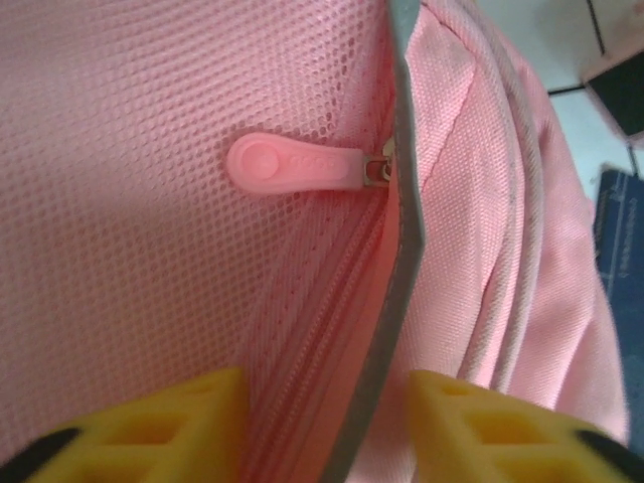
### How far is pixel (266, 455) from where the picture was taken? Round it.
3 inches

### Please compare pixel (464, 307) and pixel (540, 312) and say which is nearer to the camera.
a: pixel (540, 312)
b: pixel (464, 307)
b: pixel (464, 307)

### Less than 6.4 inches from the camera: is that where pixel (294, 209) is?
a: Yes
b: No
a: Yes

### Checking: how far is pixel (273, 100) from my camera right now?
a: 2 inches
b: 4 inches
b: 4 inches

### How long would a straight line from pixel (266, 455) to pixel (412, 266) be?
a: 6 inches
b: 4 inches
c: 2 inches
c: 2 inches

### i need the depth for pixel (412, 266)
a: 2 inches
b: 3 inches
b: 3 inches

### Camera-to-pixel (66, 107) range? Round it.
3 inches

